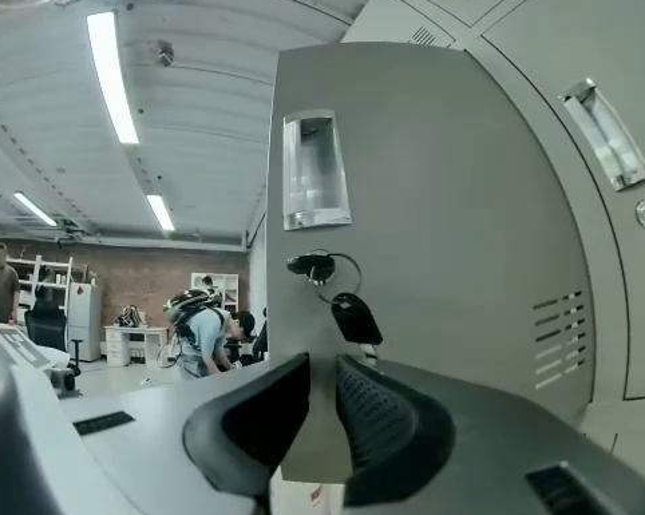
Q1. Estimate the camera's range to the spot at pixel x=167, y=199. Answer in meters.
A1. 2.647 m

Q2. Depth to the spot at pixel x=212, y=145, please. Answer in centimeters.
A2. 192.6 cm

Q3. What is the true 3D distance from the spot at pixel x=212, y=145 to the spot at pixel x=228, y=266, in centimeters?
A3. 264.7 cm

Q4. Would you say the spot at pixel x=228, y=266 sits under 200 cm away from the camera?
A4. no

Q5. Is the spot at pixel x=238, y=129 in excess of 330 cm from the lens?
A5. no

